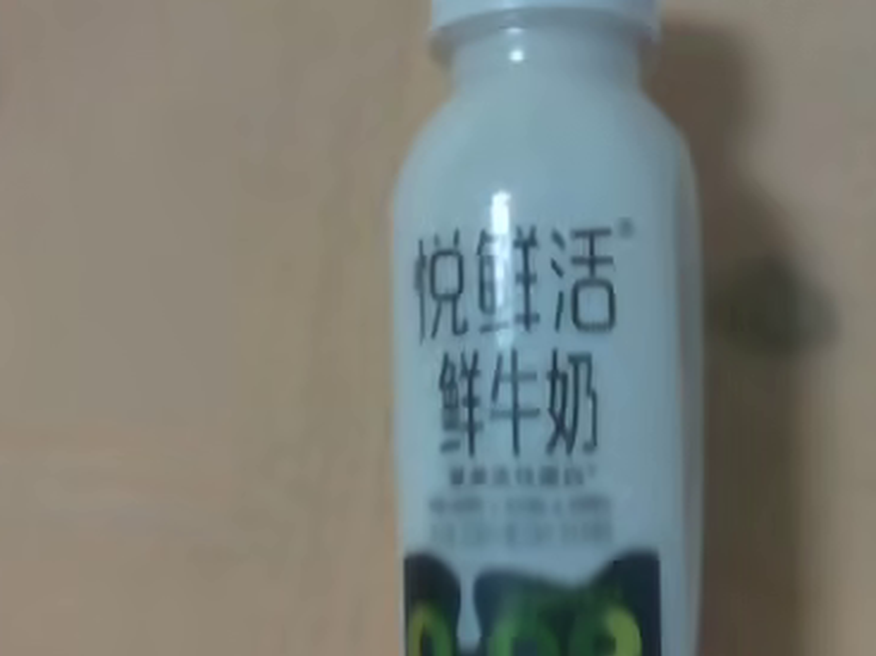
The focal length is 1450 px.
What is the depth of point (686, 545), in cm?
23.7
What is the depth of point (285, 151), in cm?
29.8
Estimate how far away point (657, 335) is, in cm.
23.5
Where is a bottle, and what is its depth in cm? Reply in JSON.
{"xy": [545, 201], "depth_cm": 23.5}
